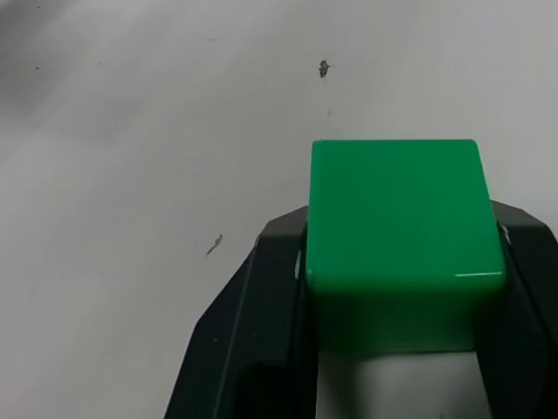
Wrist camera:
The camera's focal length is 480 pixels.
[request] the dark green block, width
In cm, please. Format: JSON
[reply] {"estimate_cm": 2.9}
[request] Tell me the distance between the camera and the dark green block. In cm, please. Format: JSON
[reply] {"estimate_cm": 7.3}
